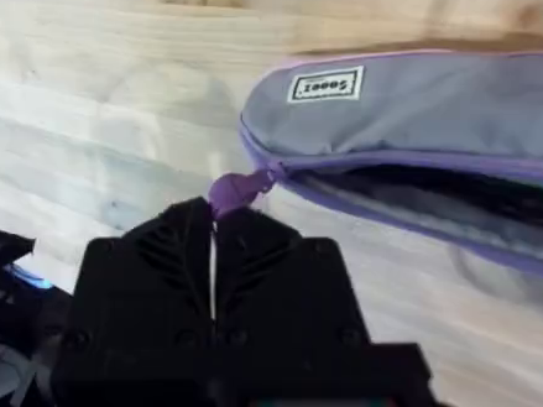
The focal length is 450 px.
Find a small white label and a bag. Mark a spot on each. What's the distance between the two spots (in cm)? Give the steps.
Small white label: pixel (335, 84), depth ≈ 23.9 cm
Bag: pixel (434, 141), depth ≈ 19.4 cm
Gap across the image ≈ 4.5 cm
Depth gap = 23.9 - 19.4 = 4.5 cm
Distance = √(gap across the image² + depth gap²) = √(4.5² + 4.5²) = 6.4 cm
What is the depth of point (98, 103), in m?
0.431
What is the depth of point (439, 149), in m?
0.191
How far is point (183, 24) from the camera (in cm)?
34.7
